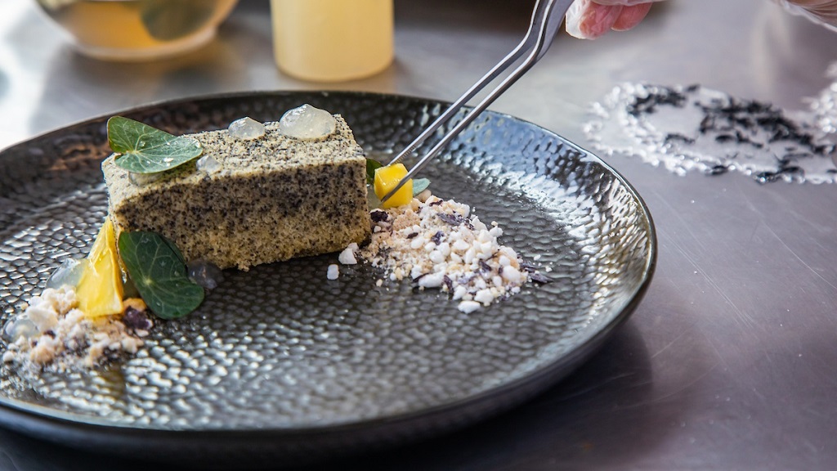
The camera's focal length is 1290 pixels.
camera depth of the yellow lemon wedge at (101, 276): 42.5 centimeters.
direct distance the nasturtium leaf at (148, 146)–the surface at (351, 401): 12.5 centimeters.
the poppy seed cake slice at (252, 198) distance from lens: 44.8 centimeters.
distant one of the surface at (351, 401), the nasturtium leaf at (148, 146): The nasturtium leaf at (148, 146).
